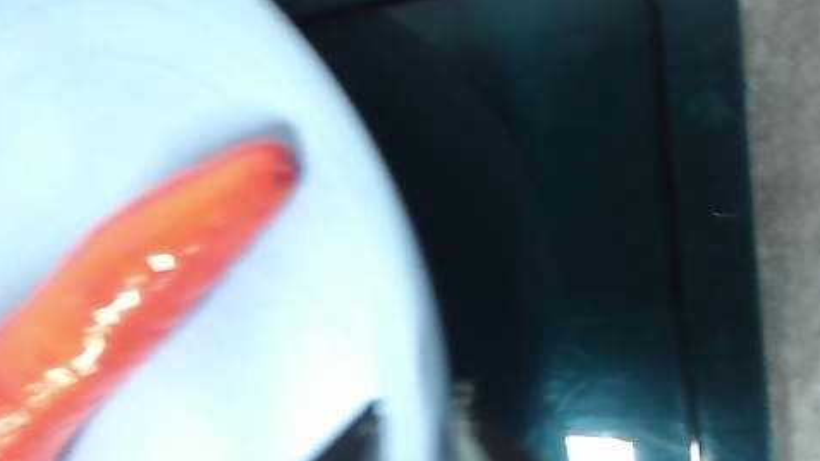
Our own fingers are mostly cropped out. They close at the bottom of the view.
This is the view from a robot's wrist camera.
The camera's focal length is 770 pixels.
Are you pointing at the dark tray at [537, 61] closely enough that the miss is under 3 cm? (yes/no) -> no
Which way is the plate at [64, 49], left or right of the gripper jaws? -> left
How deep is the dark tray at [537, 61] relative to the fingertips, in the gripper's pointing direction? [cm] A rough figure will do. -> about 5 cm
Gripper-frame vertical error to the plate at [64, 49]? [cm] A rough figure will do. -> up by 5 cm
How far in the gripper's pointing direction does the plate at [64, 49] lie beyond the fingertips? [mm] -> about 89 mm
